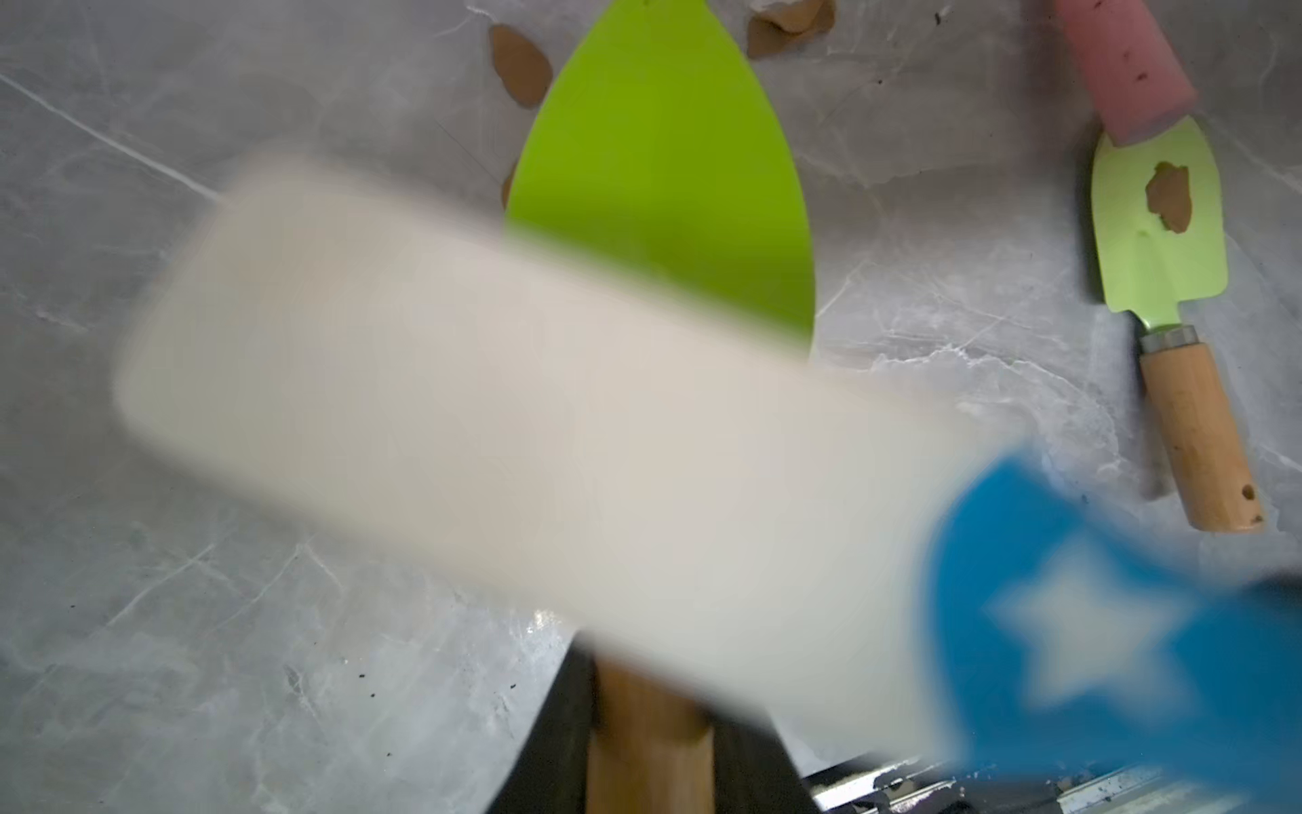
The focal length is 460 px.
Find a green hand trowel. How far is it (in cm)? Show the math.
Pixel: (658, 179)
Edges: (550, 88), (800, 188)
Size in pixels = sqrt((800 - 550)^2 + (188 - 88)^2) = 269 px
Physical size: about 6.0 cm
Distance = focal length * physical size / size in pixels = 460 * 6.0 / 269 = 10.3 cm
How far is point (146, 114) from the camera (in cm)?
17.3
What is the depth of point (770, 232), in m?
0.101
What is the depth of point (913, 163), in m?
0.209
